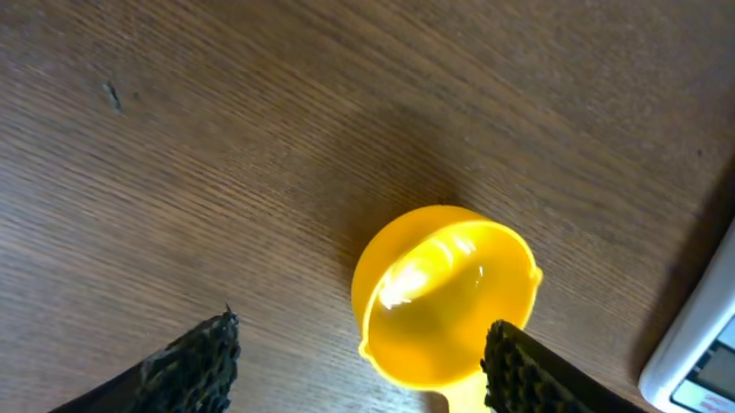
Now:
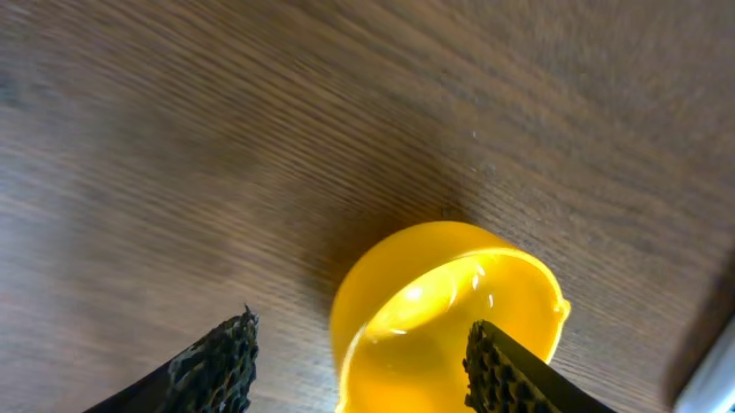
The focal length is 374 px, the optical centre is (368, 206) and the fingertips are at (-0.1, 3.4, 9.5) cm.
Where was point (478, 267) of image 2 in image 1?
[470, 243]
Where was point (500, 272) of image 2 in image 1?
[487, 246]
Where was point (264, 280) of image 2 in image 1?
[297, 253]
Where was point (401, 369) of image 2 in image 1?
[407, 332]
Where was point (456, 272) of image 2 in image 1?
[452, 248]
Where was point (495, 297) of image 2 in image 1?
[484, 269]
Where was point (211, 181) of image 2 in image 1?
[261, 171]
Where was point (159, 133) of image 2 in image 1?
[223, 132]
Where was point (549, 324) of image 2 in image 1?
[526, 290]
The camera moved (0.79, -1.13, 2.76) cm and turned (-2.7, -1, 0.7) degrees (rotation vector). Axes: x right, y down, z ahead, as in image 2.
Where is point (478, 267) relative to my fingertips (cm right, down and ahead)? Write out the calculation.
Same point in image 1: (470, 243)
Lens distortion: small
Corrected for the turn = (470, 243) rotated by (2.7, 1, -0.7) degrees = (477, 224)
Disparity in y = 224 - 267 = -43 px
Pixels from centre = 224 - 206 = 18 px
Depth = (focal length × move down - pixels from centre × move ahead) / disparity = (374 × (-1.13) - 18 × 2.76) / (-43) = (-422.62 - 49.68) / (-43) = -472.3 / (-43) = 11.0 cm
Right of the camera = (x - centre x) × depth / focal length = (478 - 368) × 11.0 / 374 = 3.2 cm
Down from the camera = (y - centre y) × depth / focal length = (267 - 206) × 11.0 / 374 = 1.8 cm
Offset = (right, down, depth) - fingertips = (3.2, 1.8, 11.0) - (-0.1, 3.4, 9.5) = (3.3, -1.6, 1.5) cm
Between the fingers? no
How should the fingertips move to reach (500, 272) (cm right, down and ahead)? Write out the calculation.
Same point in image 1: (487, 246)
Lens distortion: small
Corrected for the turn = (487, 246) rotated by (2.7, 1, -0.7) degrees = (494, 227)
Disparity in y = 227 - 272 = -45 px
Pixels from centre = 227 - 206 = 21 px
Depth = (focal length × move down - pixels from centre × move ahead) / disparity = (374 × (-1.13) - 21 × 2.76) / (-45) = (-422.62 - 57.96) / (-45) = -480.58 / (-45) = 10.7 cm
Right of the camera = (x - centre x) × depth / focal length = (500 - 368) × 10.7 / 374 = 3.8 cm
Down from the camera = (y - centre y) × depth / focal length = (272 - 206) × 10.7 / 374 = 1.9 cm
Offset = (right, down, depth) - fingertips = (3.8, 1.9, 10.7) - (-0.1, 3.4, 9.5) = (3.9, -1.5, 1.2) cm
Between the fingers? no
